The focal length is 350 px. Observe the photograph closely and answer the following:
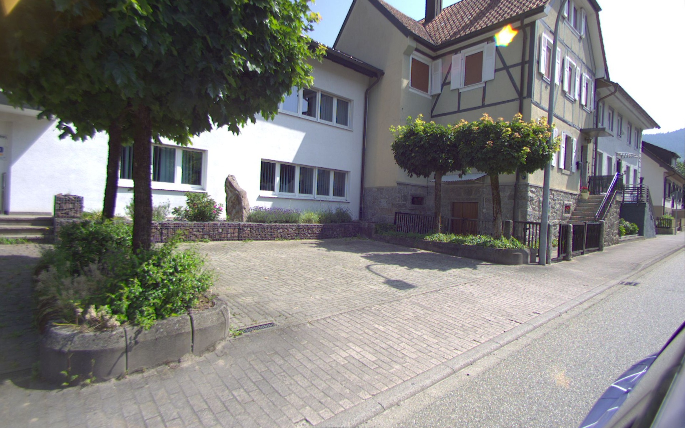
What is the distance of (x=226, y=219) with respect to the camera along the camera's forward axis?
1071cm

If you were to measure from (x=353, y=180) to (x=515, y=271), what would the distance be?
8132mm

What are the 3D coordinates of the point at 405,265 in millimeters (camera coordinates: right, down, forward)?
(1470, 1156, 7715)

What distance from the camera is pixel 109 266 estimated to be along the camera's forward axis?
349 centimetres

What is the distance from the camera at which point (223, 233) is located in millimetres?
9575

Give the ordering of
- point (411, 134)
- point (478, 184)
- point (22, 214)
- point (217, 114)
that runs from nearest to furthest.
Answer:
point (217, 114)
point (22, 214)
point (411, 134)
point (478, 184)

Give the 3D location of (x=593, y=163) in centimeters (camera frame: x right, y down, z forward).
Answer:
(1183, -209, 1640)

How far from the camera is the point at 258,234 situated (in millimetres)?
10231

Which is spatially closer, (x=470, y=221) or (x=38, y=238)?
(x=38, y=238)

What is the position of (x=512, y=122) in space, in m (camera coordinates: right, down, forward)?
(6.02, -2.89, 12.22)

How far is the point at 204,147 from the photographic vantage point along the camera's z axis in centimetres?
1066

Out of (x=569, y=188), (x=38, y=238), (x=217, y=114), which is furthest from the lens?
(x=569, y=188)

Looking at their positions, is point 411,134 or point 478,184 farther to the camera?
point 478,184

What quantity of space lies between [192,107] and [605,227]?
14.4m

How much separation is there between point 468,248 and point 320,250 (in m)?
3.99

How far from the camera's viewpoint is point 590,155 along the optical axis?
52.5ft

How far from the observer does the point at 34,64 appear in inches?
97.8

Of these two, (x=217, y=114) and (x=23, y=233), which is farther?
(x=23, y=233)

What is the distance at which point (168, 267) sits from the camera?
6.14 metres

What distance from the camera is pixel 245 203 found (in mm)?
10656

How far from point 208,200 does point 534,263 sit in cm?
857

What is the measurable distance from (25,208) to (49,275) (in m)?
6.09

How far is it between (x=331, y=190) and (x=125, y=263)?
1339 centimetres
